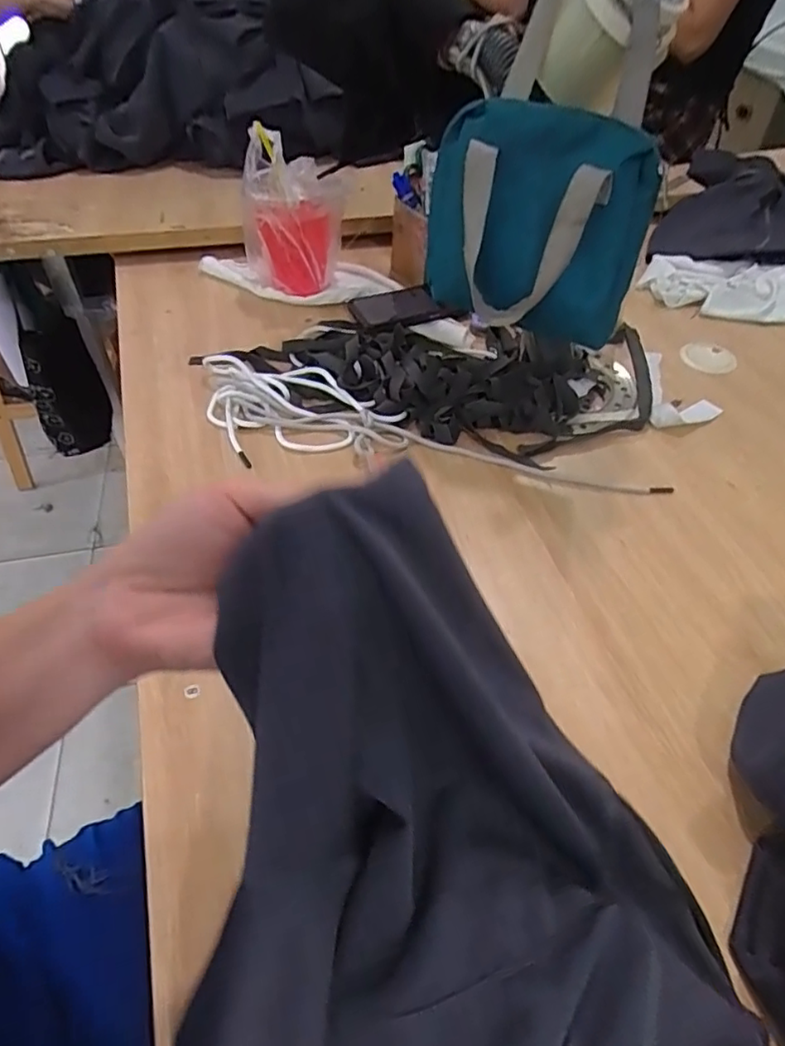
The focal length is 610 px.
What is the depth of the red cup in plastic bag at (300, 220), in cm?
80.4
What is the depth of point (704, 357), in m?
0.76
